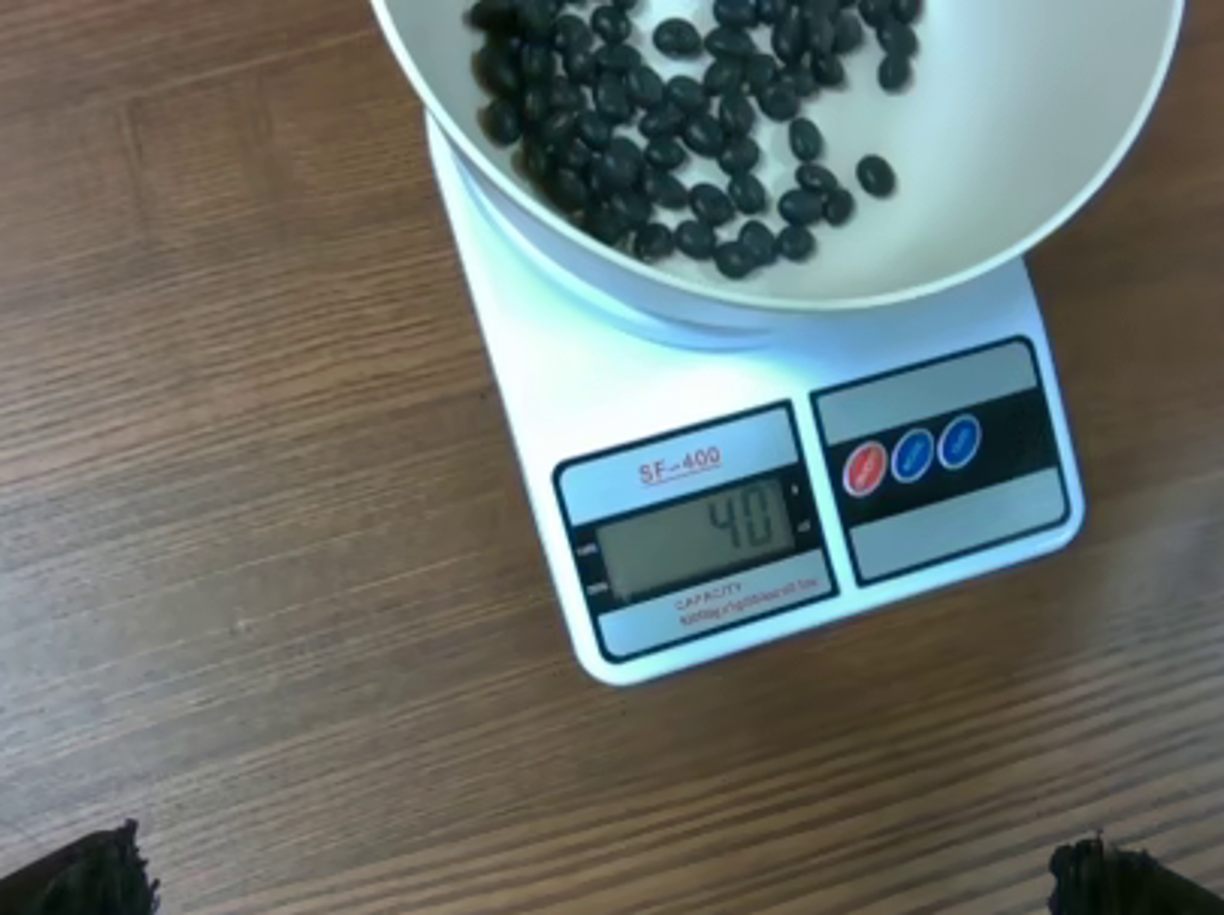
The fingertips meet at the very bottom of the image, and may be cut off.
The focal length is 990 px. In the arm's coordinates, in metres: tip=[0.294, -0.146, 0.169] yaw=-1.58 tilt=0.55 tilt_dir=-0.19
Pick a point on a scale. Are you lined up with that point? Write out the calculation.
Scale: at (823, 529)
Going straight down, the gripper lands at: (554, 721)
Gap right in the picture ≈ 0.072 m
Gap up in the picture ≈ 0.054 m
Picture right, in the arm's axes = (cos(yaw), sin(yaw)) = (cos(-1.58), sin(-1.58)) = (-0.009, -1.000)
Picture up, in the arm's axes = (-sin(yaw), cos(yaw)) = (1.000, -0.009)
Move = gap right · picture right + gap up · picture up = 0.072 · (-0.009, -1.000) + 0.054 · (1.000, -0.009) = (0.053, -0.072) m
Target = tip + move = (0.294, -0.146) + (0.053, -0.072) = (0.347, -0.218) m
Length of the move = √(0.053² + (-0.072)²) = 0.089 m
Lined up (within 0.02 m)? 0.089 ≥ 0.02, so no
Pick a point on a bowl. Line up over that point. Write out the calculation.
Bowl: at (986, 182)
Going straight down, the gripper lands at: (554, 721)
Gap right in the picture ≈ 0.095 m
Gap up in the picture ≈ 0.129 m
Picture right, in the arm's axes = (cos(yaw), sin(yaw)) = (cos(-1.58), sin(-1.58)) = (-0.009, -1.000)
Picture up, in the arm's axes = (-sin(yaw), cos(yaw)) = (1.000, -0.009)
Move = gap right · picture right + gap up · picture up = 0.095 · (-0.009, -1.000) + 0.129 · (1.000, -0.009) = (0.128, -0.096) m
Target = tip + move = (0.294, -0.146) + (0.128, -0.096) = (0.422, -0.242) m
Length of the move = √(0.128² + (-0.096)²) = 0.160 m
Lined up to begin with (within 0.02 m)? 0.160 ≥ 0.02, so no
